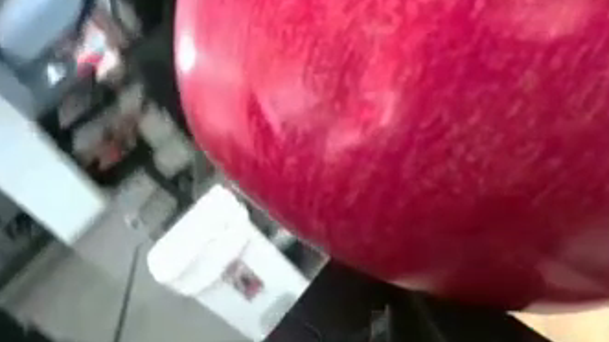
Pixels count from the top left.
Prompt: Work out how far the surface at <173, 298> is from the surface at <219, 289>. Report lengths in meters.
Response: Approximately 1.315 meters.

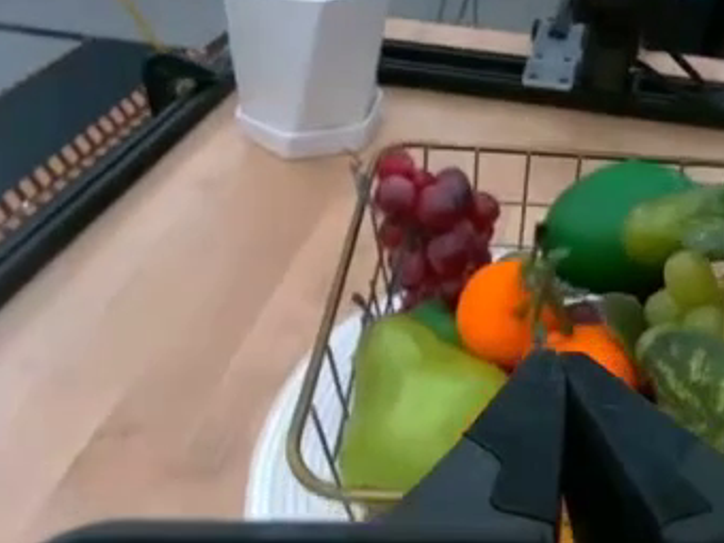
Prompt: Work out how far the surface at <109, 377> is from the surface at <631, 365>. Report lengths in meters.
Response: Approximately 0.314 meters.

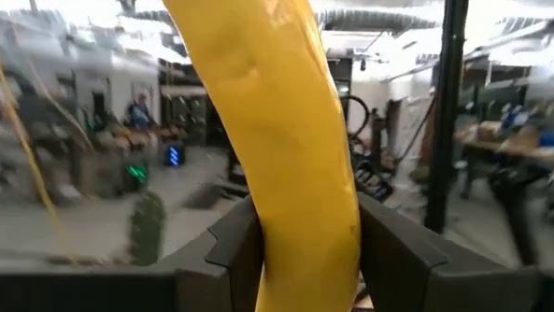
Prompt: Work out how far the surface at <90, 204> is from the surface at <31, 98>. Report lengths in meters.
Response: Approximately 1.600 meters.

